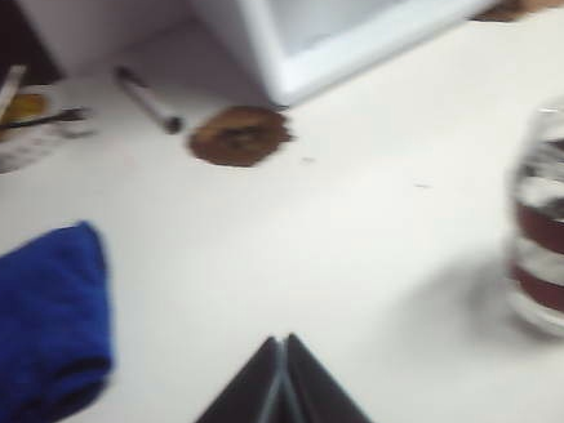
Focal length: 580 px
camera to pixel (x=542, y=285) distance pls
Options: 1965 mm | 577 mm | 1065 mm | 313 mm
313 mm

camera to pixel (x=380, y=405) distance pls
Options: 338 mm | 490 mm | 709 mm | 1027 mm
338 mm

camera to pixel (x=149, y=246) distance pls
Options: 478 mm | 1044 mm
478 mm

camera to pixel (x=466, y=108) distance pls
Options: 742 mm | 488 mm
488 mm

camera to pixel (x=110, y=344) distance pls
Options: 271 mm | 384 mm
384 mm

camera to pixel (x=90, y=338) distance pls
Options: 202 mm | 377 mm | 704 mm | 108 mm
377 mm

